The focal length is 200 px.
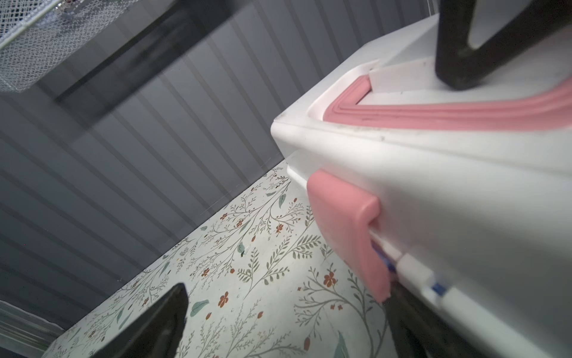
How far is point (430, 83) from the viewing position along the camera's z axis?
0.330ft

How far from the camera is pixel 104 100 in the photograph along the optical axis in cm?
38.1

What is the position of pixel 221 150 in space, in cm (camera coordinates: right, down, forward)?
(-15.2, -6.1, 46.7)

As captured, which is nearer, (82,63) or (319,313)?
(319,313)

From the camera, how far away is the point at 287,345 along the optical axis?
0.549 ft

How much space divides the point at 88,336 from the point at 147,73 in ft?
1.58

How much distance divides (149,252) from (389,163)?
608mm

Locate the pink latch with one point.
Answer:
[343,223]

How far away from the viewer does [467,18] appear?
0.07m

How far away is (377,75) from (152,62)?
1.395 ft

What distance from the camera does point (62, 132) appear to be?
0.38m

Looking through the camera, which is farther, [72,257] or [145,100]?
[72,257]

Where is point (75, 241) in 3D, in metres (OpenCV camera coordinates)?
(-0.476, 0.132, 0.451)

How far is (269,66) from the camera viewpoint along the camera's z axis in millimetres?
431

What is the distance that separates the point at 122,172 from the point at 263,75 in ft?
1.18

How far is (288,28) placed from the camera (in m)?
0.42

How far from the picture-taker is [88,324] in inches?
16.60

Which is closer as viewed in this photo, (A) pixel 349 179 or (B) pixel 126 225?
(A) pixel 349 179
